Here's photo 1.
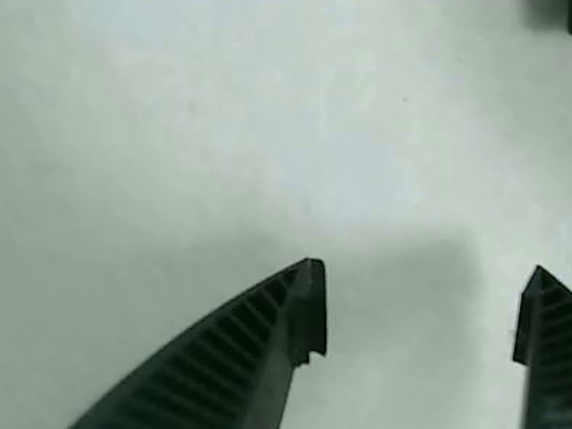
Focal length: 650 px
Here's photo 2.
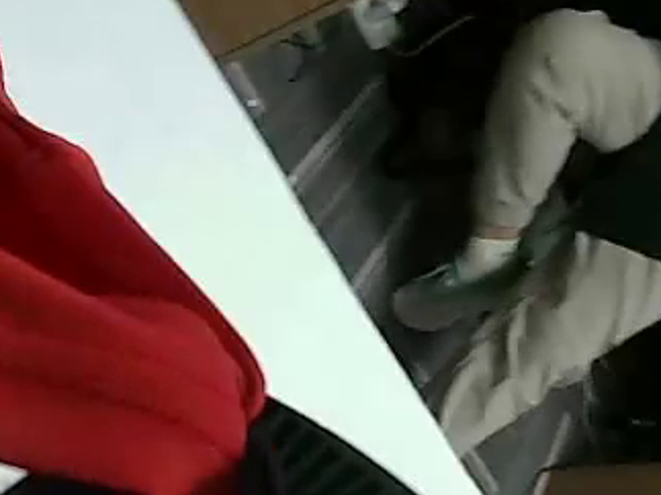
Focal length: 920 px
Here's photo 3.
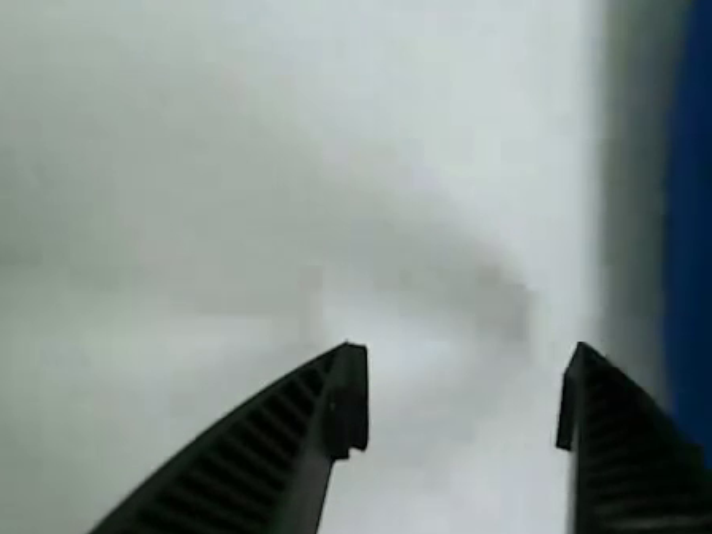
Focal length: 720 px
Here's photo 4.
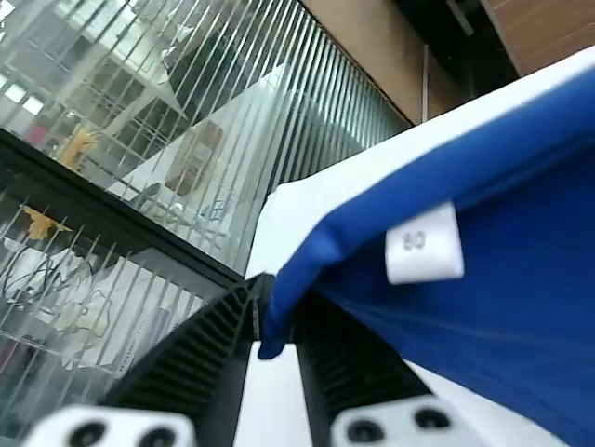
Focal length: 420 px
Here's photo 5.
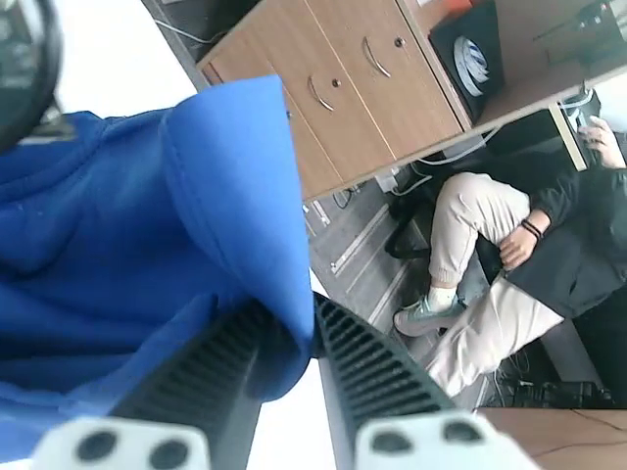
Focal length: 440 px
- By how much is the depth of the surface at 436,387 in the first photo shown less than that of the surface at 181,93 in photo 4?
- 0.663 m.
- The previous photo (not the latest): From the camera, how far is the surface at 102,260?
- 0.597 m.
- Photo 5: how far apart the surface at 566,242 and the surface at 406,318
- 0.556 m.
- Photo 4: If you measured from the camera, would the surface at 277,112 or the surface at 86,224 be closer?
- The surface at 86,224.
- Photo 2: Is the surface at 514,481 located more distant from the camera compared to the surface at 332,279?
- Yes.
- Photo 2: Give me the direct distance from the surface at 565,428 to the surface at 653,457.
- 0.178 m.
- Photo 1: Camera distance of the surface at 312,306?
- 0.116 m.
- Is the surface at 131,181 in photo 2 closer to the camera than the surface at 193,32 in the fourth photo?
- Yes.
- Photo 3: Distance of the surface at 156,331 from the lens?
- 0.145 m.
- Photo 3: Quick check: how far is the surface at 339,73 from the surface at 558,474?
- 0.100 m.
